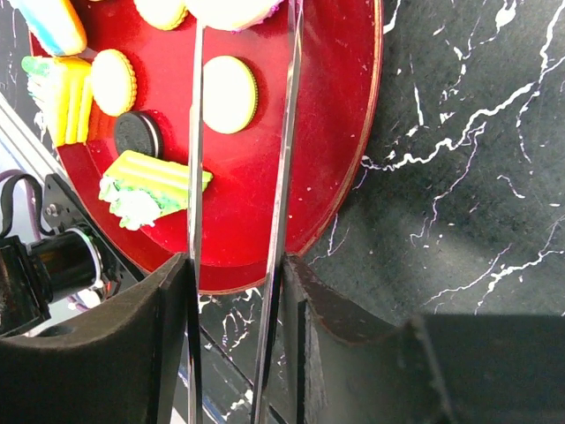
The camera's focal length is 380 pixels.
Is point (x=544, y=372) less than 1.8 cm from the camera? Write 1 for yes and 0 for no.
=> 0
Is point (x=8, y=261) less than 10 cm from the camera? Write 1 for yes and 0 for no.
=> 0
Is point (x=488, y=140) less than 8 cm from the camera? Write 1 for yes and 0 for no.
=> 0
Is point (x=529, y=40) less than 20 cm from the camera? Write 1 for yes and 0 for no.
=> 1
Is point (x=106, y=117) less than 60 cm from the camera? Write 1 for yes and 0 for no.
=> 1
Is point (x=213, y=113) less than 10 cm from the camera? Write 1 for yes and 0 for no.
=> 0
